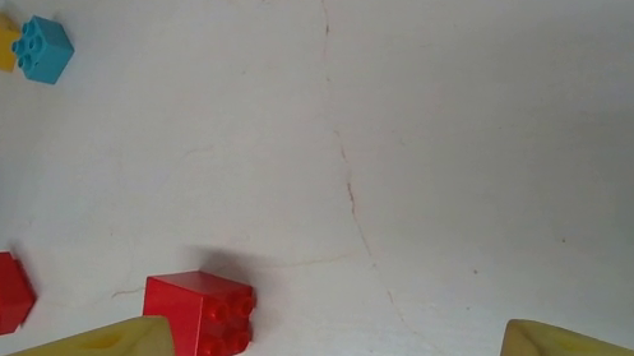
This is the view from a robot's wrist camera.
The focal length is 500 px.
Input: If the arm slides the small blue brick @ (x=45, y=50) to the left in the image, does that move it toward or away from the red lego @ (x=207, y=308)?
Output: Away from.
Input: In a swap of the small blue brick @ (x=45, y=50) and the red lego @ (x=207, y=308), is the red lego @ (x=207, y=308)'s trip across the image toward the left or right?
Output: Left.
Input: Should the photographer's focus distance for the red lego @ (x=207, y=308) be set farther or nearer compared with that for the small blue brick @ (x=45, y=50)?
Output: Nearer.
